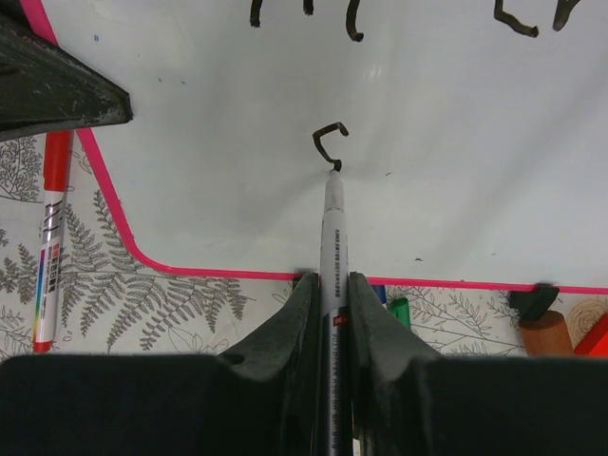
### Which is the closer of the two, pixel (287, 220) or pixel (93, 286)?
pixel (287, 220)

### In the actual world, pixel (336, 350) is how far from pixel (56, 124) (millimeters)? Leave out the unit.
134

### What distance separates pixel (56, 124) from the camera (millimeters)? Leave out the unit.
160

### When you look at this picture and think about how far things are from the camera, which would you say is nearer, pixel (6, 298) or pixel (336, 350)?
pixel (336, 350)

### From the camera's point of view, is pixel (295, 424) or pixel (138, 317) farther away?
pixel (138, 317)

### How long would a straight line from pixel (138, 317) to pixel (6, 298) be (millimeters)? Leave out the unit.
80

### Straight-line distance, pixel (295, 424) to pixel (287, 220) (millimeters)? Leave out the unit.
152

